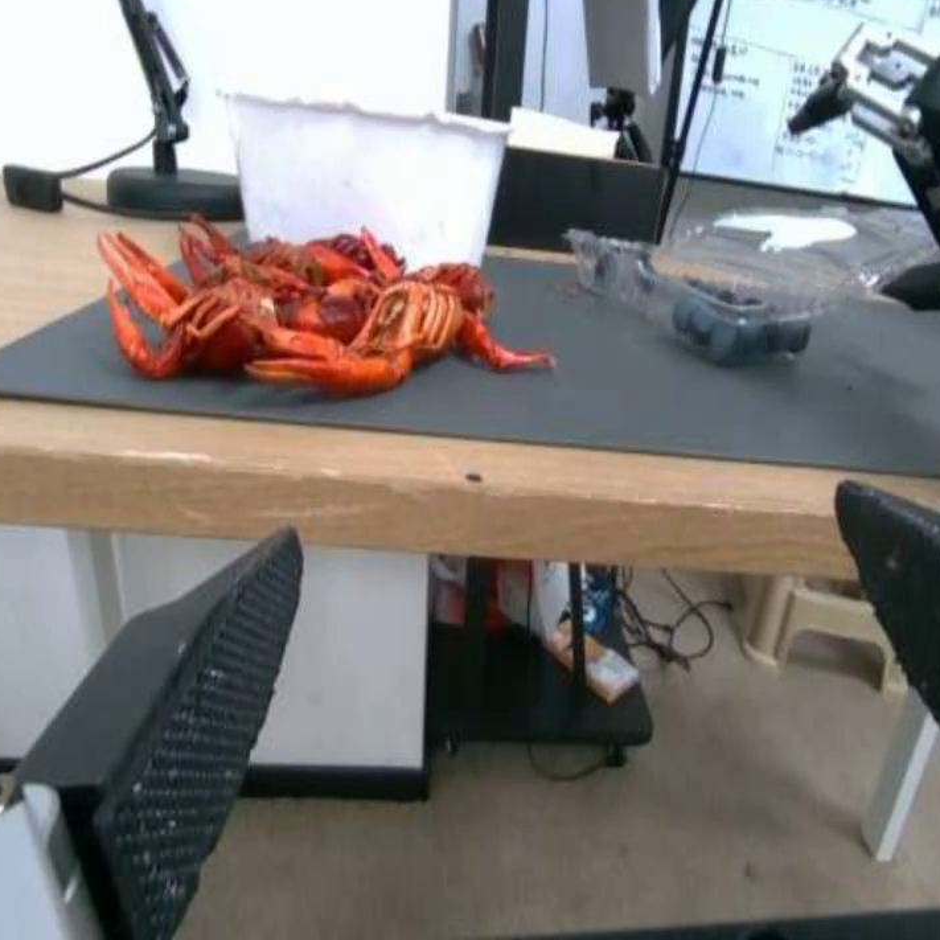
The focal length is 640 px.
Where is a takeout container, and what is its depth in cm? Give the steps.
Location: (328, 168)
Edge pixels: (238, 169), (493, 196)
Span in pixels = √((493 - 238)² + (196 - 169)²) = 256 px
Real span ≈ 18.7 cm
Depth = focal length × real span / span in pixels = 640 × 18.7 / 256 = 46.8 cm
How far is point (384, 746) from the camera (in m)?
1.094
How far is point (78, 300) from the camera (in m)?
0.365
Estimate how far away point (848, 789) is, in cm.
124.9
